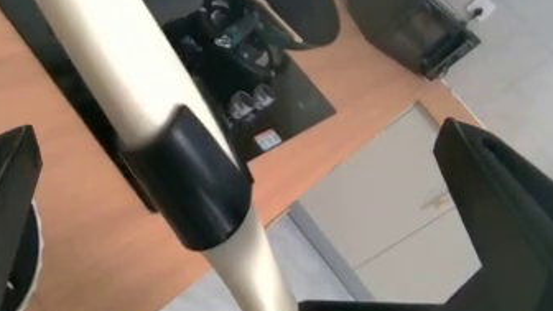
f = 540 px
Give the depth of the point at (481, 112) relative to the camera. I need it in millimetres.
1732 mm.
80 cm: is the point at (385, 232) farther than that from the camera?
Yes.
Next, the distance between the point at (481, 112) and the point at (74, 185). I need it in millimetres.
1484 mm.
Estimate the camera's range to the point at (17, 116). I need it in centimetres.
49.1 cm.
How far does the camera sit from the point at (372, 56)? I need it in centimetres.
152.5 cm.
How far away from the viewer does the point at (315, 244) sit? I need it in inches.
80.6 in.
